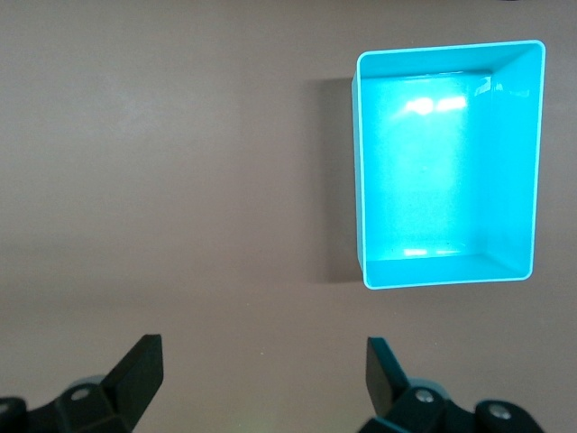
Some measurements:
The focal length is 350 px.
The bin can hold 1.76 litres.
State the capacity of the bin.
The bin's capacity is 1.76 litres.

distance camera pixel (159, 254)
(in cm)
~59.9 centimeters

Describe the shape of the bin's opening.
It is a rectangle with rounded corners.

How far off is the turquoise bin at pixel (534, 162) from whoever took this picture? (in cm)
~47.8 centimeters

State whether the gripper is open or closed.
It is open.

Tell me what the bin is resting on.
The bin is resting on a plain greyish-brown surface.

